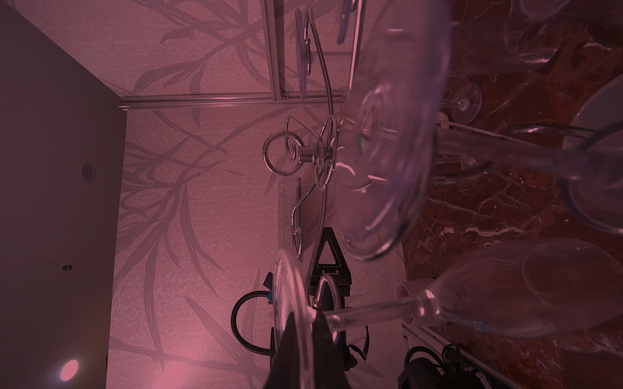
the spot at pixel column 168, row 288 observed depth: 712 millimeters.
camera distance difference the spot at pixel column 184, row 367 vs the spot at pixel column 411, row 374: 264 millimeters.
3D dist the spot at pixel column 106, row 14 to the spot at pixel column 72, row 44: 164 millimeters.
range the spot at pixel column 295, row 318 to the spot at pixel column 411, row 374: 475 millimeters.
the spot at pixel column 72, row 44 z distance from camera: 572 millimeters.
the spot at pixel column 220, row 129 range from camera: 810 millimeters.
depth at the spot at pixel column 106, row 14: 507 millimeters.
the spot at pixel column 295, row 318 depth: 85 millimeters.
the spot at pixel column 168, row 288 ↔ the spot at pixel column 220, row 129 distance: 536 millimeters.
